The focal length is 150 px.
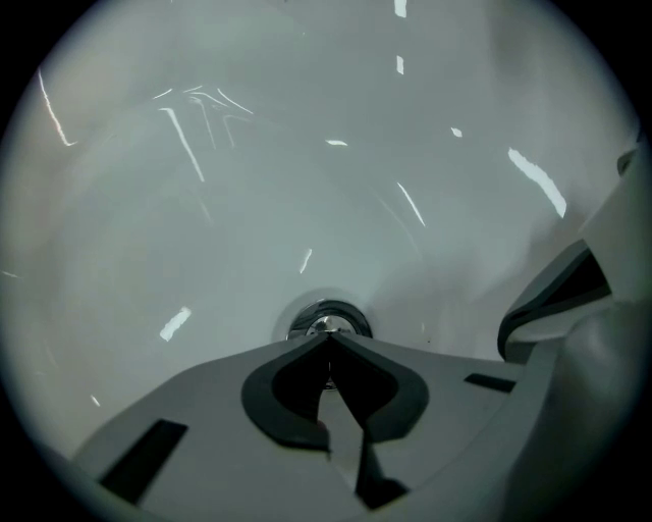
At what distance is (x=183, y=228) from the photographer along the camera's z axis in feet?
0.373

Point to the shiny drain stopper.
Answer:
(328, 320)
